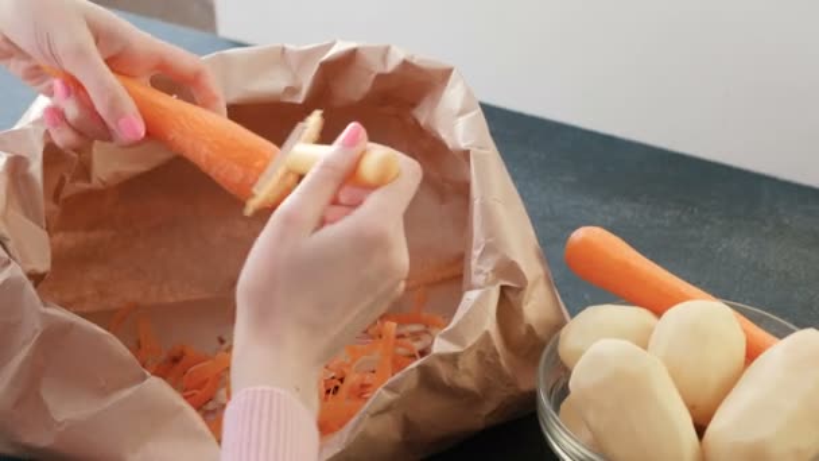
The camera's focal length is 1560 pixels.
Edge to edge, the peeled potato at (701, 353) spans 65 mm.
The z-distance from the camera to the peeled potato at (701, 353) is 1067 mm.
